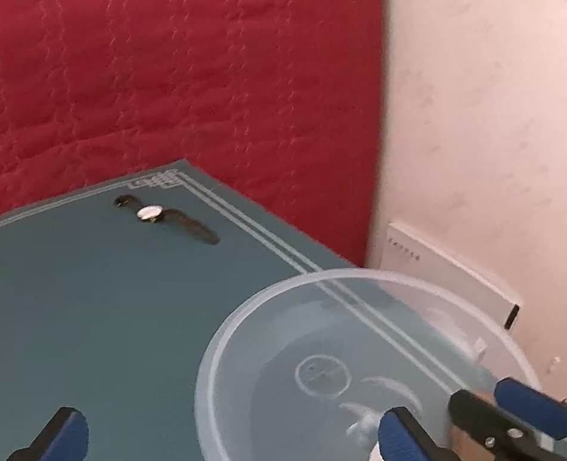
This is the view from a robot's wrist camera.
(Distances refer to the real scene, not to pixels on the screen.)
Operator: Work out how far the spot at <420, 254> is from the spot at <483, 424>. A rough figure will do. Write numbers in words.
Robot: seventy-seven centimetres
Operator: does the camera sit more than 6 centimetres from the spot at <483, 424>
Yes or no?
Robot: yes
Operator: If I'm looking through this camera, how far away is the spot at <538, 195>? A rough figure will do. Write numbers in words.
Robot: fifty-nine centimetres
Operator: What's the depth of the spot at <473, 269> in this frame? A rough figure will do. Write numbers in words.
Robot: seventy-five centimetres
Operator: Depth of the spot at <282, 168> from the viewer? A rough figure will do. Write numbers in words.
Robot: seventy-three centimetres
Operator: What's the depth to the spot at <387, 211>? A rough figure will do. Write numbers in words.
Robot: ninety-four centimetres
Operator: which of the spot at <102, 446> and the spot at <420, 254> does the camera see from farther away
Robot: the spot at <420, 254>
